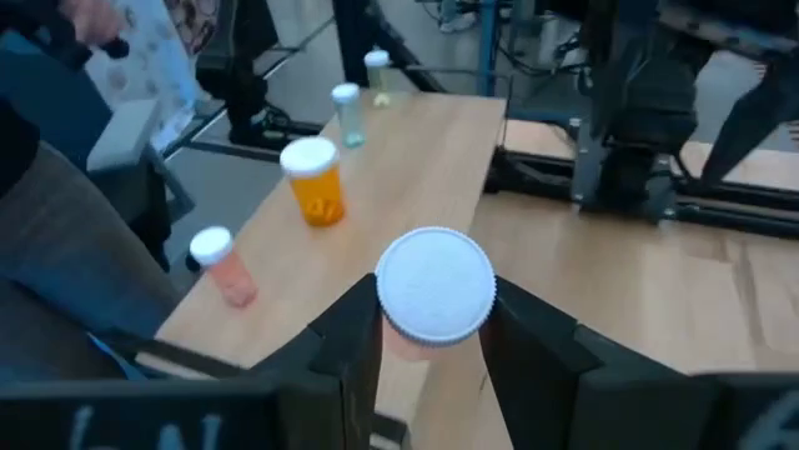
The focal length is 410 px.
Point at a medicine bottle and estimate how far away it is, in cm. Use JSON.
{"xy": [435, 286], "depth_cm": 8.6}
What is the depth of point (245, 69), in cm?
64.1
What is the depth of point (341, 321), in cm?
7.5
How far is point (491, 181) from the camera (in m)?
0.58
